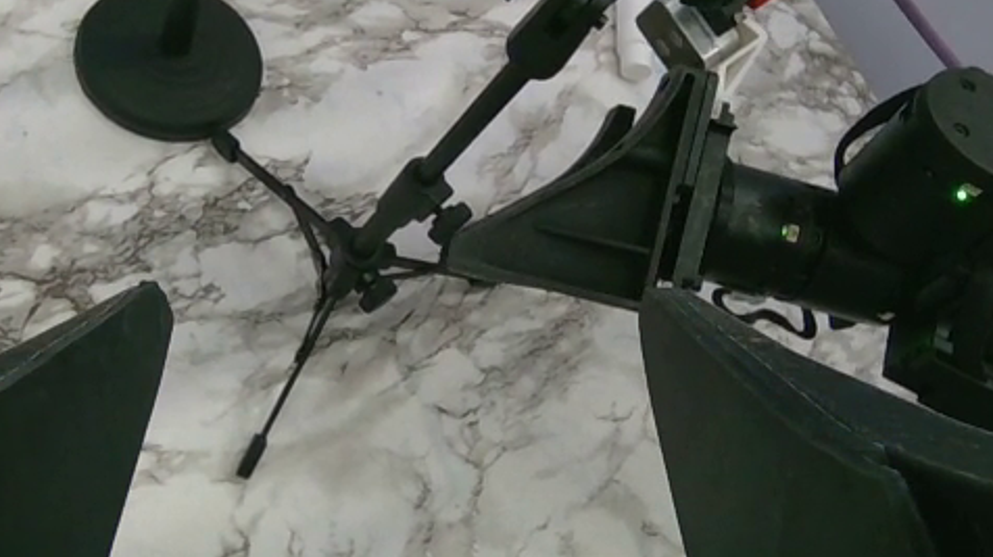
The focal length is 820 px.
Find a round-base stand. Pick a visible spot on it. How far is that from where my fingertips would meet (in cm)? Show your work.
Where the fingertips would meet: pixel (408, 311), depth: about 14.9 cm
Round-base stand: pixel (176, 99), depth: about 47.8 cm
Ahead = object depth - fingertip depth = 47.8 - 14.9 = 32.9 cm
Right of the fingertips: about -15.0 cm
Down from the fingertips: about -8.3 cm
Straight-line distance = sqrt(ahead^2 + right^2 + down^2) = sqrt(32.9^2 + (-15.0)^2 + (-8.3)^2) = 37.1 cm
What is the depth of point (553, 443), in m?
0.503
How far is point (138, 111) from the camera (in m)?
0.467
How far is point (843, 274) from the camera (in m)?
0.320
